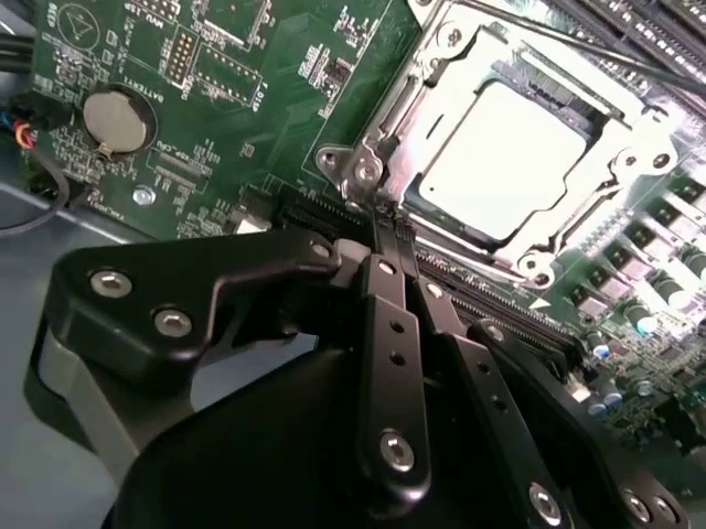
How far does the spot at (228,333) lie from the point of view of this shot, in mm? A rough figure will do. Say it as you would aloud.
Ninety-five millimetres
How far does the spot at (103,257) lie from the point of view of this shot, in mm? A rough figure will do. Say it as you would aloud.
Seventy-seven millimetres
How far does the spot at (578,163) lie from the point of view of this shot, in mm? A rough figure will do. Say it as you would aloud.
One hundred thirty-eight millimetres
How far does the spot at (642,171) lie from the point of view of this shot, in mm? A rough figure will do. Say it as you would aloud.
One hundred forty-two millimetres
How far does the spot at (628,408) lie from the point of view of this shot, in mm? A rough figure will do. Say it as you would aloud.
Two hundred nine millimetres
How far does the spot at (548,341) lie from the point of view of this shot, in mm? A rough figure will do. Say it as you would aloud.
One hundred eighty-four millimetres
Work out how far the spot at (654,272) is from the spot at (578,163). [mm] A rough figure will do. Say it as you would aloud.
Sixty-three millimetres
